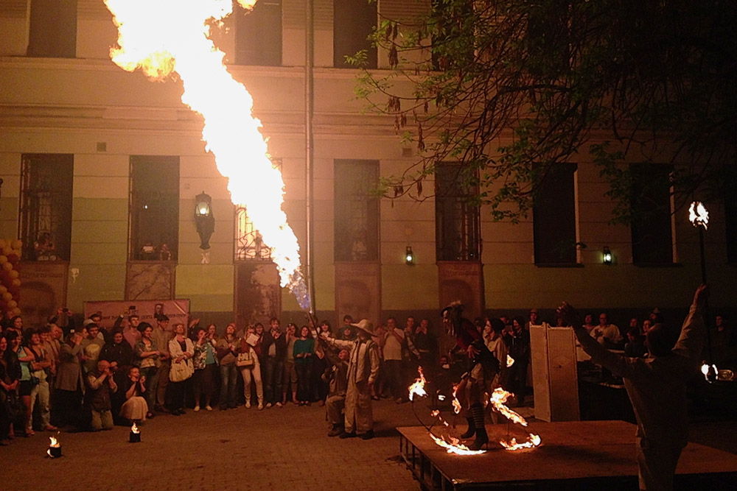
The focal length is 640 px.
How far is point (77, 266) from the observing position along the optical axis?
16.9 m

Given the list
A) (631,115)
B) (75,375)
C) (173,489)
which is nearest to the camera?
(173,489)

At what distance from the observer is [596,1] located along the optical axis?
8.81 metres

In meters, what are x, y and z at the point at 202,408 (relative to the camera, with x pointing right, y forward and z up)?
(-3.76, 14.57, -3.71)

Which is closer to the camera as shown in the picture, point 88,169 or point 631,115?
point 631,115

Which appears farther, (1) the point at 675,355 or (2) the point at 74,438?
(2) the point at 74,438

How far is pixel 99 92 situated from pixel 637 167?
14266mm

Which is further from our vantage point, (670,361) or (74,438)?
(74,438)

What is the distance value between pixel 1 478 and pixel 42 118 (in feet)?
37.0

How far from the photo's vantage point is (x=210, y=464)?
9.33 m

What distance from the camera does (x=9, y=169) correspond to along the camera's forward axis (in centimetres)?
1694

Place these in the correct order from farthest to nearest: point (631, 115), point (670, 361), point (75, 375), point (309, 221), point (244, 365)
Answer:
1. point (309, 221)
2. point (244, 365)
3. point (75, 375)
4. point (631, 115)
5. point (670, 361)

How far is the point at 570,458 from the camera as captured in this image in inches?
300

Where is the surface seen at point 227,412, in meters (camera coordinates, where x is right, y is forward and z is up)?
(-3.09, 14.07, -3.66)

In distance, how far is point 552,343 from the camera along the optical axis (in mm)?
11898

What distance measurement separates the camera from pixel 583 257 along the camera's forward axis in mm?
18641

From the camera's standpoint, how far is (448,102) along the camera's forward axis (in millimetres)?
10820

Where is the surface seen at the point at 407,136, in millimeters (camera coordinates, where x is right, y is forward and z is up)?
(738, 12047, 2043)

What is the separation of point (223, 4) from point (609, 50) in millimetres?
9846

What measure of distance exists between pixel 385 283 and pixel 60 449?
9.78m

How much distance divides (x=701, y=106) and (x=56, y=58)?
15.6 metres

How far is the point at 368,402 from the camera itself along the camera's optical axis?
1123 centimetres

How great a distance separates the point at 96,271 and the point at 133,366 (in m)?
4.64
